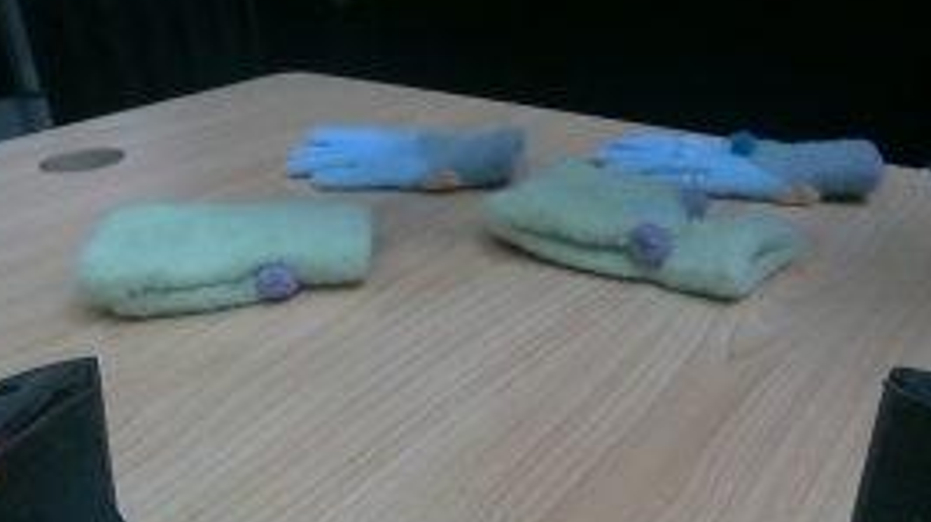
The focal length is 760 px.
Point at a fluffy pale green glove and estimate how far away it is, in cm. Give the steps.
Pixel: (617, 225)
Edges: (496, 194), (781, 266)
Apparent size = sqrt((781 - 496)**2 + (266 - 194)**2) = 294 px
Physical size ~ 11.5 cm
Distance from the camera = focal length * physical size / apparent size = 760 * 11.5 / 294 = 29.7 cm
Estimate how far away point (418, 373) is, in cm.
24.7
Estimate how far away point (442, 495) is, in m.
0.20
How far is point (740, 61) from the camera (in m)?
0.54
